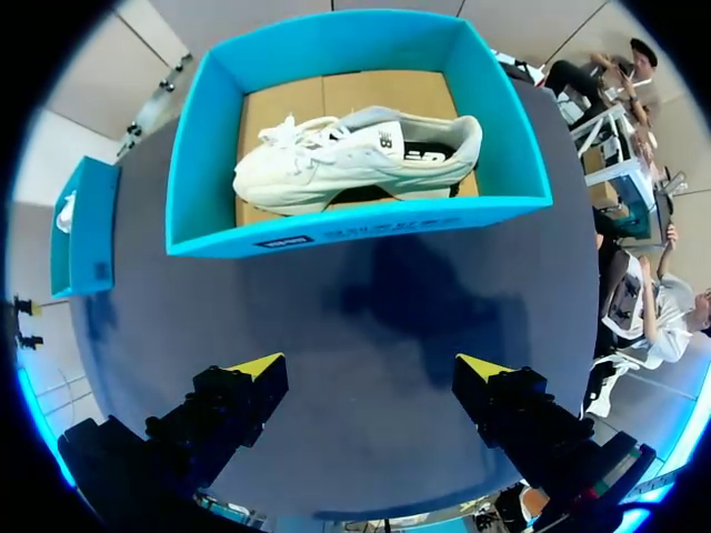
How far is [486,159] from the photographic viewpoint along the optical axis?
0.848 feet

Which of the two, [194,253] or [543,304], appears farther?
[543,304]

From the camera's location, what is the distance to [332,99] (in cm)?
28.8

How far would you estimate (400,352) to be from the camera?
0.308 m

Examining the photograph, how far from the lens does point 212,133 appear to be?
0.703ft

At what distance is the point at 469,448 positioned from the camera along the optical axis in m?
0.319

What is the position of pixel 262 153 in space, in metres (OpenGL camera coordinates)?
(-0.125, 0.138, -0.225)

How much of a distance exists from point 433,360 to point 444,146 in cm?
28.8

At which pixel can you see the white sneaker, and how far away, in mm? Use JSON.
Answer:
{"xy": [356, 157], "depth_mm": 189}

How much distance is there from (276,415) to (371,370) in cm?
18.2

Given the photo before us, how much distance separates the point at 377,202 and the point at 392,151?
10.0cm

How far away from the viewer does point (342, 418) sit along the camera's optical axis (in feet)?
1.015

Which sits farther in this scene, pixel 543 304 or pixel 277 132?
pixel 543 304

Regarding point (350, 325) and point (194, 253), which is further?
point (350, 325)

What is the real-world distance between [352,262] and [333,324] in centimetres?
8.6

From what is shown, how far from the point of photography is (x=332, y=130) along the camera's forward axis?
201mm

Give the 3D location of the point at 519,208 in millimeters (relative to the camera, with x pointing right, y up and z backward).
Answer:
(140, 61, -182)

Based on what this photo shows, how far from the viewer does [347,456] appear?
312 millimetres
